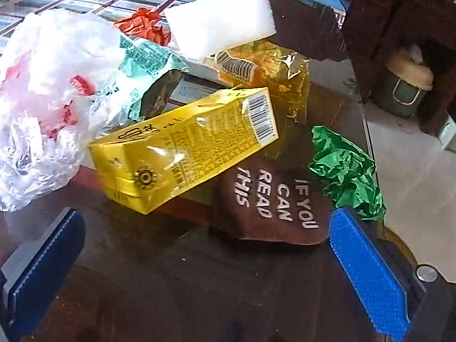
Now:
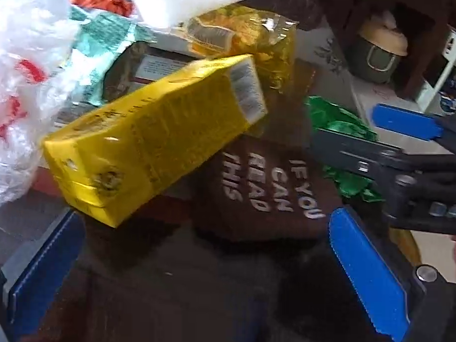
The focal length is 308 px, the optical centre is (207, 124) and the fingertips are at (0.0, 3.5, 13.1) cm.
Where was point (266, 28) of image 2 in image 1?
[285, 63]
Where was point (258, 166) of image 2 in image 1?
[266, 181]
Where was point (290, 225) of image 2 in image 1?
[289, 232]
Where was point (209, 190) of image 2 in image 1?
[222, 196]
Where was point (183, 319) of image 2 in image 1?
[192, 297]
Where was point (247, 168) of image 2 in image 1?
[257, 182]
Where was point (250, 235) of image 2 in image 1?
[255, 236]
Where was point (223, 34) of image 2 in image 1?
[247, 66]
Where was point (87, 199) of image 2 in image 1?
[126, 191]
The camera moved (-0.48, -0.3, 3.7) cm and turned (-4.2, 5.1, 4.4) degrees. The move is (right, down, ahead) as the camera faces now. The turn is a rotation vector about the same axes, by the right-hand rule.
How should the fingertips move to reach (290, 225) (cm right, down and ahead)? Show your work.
In image 1: (289, 232)
Lens distortion: noticeable, but triangulation still works here
Corrected for the turn = (289, 232) rotated by (4.2, -5.1, -4.4) degrees = (266, 200)
Shift in y = 200 - 225 = -25 px
Pixels from centre = 200 - 124 = 76 px
Depth = (focal length * move down - pixels from centre * move ahead) / shift = (308 * (-0.3) - 76 * 3.7) / (-25) = (-92.4 - 281.2) / (-25) = -373.6 / (-25) = 14.9 cm
Right of the camera: about 4.3 cm
Down from the camera: about 5.3 cm
From the fingertips = (right, down, depth) - fingertips = (4.3, 5.3, 14.9) - (0.0, 3.5, 13.1) = (4.3, 1.8, 1.8) cm
Is that point where the fingertips would close? no
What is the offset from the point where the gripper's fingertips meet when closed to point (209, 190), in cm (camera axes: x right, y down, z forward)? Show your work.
In image 1: (222, 196)
Lens distortion: small
Corrected for the turn = (222, 196) rotated by (4.2, -5.1, -4.4) degrees = (199, 172)
Shift in y = 172 - 190 = -18 px
Pixels from centre = 172 - 124 = 48 px
Depth = (focal length * move down - pixels from centre * move ahead) / shift = (308 * (-0.3) - 48 * 3.7) / (-18) = (-92.4 - 177.6) / (-18) = -270 / (-18) = 15.0 cm
Right of the camera = (x - centre x) * depth / focal length = (209 - 207) * 15.0 / 308 = 0.1 cm
Down from the camera = (y - centre y) * depth / focal length = (190 - 124) * 15.0 / 308 = 3.2 cm
From the fingertips = (right, down, depth) - fingertips = (0.1, 3.2, 15.0) - (0.0, 3.5, 13.1) = (0.1, -0.3, 1.9) cm
Is that point where the fingertips would close? no
